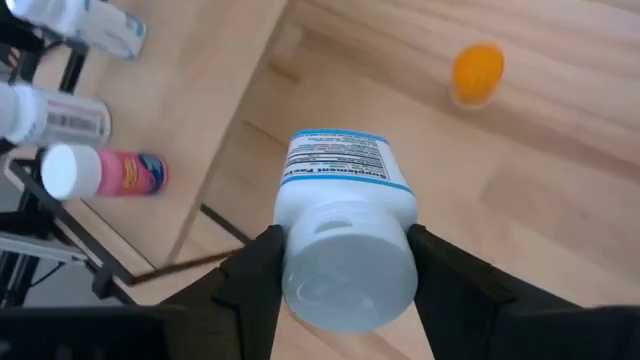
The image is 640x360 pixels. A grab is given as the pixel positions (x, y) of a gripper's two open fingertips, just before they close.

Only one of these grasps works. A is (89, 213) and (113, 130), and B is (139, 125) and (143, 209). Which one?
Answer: A

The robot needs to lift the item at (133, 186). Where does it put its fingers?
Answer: [[99, 212], [103, 135]]

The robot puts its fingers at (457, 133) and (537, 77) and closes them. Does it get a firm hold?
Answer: No

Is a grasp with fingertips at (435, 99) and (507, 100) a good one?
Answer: No

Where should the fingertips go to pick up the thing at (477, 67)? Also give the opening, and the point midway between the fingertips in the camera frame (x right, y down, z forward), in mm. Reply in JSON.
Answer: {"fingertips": [[440, 75], [512, 81]], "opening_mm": 61, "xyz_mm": [144, -95, 294]}

